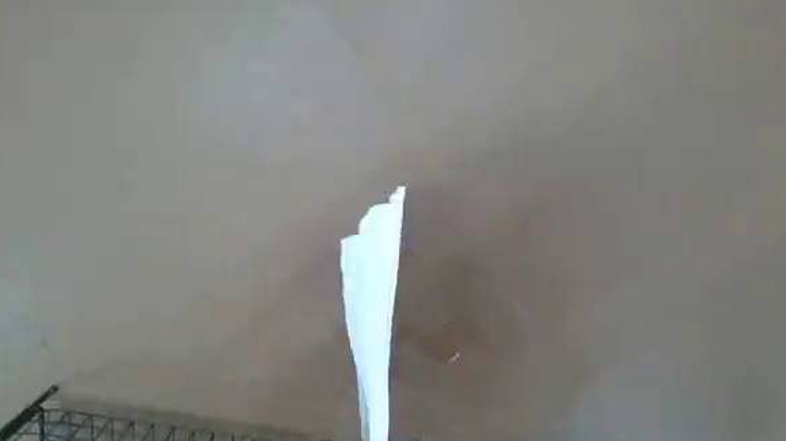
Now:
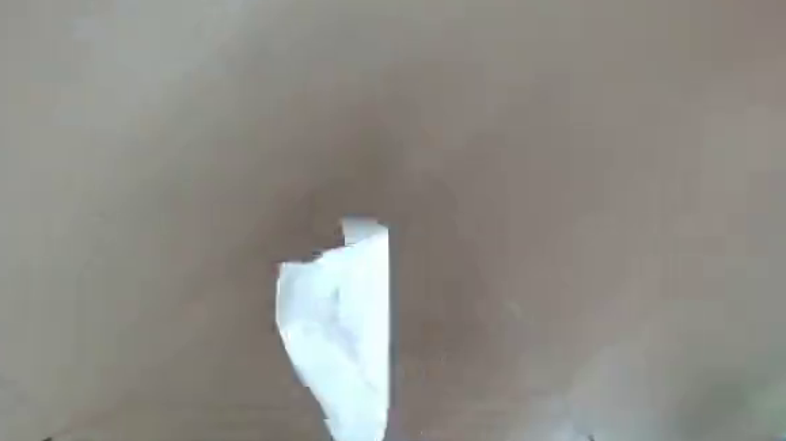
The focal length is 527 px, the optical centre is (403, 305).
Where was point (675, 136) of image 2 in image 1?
[691, 138]
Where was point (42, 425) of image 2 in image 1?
[54, 369]
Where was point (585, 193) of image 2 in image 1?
[594, 191]
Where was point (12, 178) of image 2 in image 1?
[62, 129]
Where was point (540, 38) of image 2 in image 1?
[544, 31]
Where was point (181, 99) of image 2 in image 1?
[208, 69]
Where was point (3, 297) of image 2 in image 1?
[39, 238]
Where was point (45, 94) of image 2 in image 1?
[97, 57]
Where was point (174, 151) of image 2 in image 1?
[197, 115]
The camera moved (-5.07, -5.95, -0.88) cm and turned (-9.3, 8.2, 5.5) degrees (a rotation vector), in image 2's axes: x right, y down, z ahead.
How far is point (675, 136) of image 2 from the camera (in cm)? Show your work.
Same point in image 1: (691, 138)
Lens distortion: small
Without the rotation = (691, 138) rotated by (9.3, -8.2, -5.5) degrees = (595, 28)
Parallax in y = 28 - 136 = -108 px
Pixels from centre = 28 - 305 = -277 px
Depth = (focal length * move down - pixels from centre * move ahead) / parallax = (527 * (-5.95) - (-277) * (-0.88)) / (-108) = (-3135.65 - 243.76) / (-108) = -3379.41 / (-108) = 31.3 cm
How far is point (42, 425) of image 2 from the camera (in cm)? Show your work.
Same point in image 1: (54, 369)
Lens distortion: small
Without the rotation = (54, 369) rotated by (9.3, -8.2, -5.5) degrees = (-56, 326)
Parallax in y = 326 - 425 = -99 px
Pixels from centre = 326 - 305 = 21 px
Depth = (focal length * move down - pixels from centre * move ahead) / parallax = (527 * (-5.95) - 21 * (-0.88)) / (-99) = (-3135.65 - (-18.48)) / (-99) = -3117.17 / (-99) = 31.5 cm
